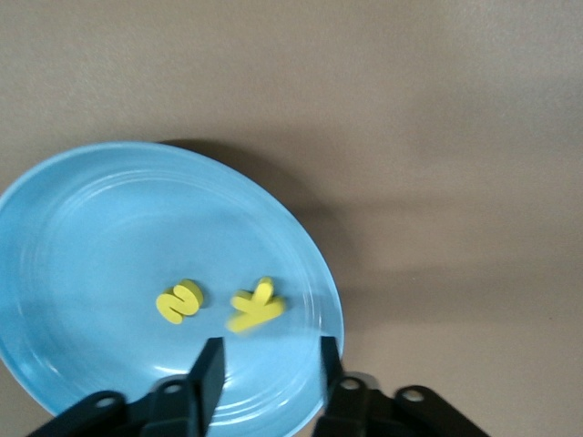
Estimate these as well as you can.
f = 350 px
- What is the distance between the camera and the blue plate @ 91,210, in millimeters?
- 185 mm.
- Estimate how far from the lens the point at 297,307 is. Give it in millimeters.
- 195 mm.
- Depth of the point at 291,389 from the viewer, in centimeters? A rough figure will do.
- 21 cm.
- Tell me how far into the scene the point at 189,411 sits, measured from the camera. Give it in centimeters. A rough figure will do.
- 10 cm.
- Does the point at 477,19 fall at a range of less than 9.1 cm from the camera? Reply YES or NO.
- NO.
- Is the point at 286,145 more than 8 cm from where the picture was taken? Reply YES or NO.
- YES.
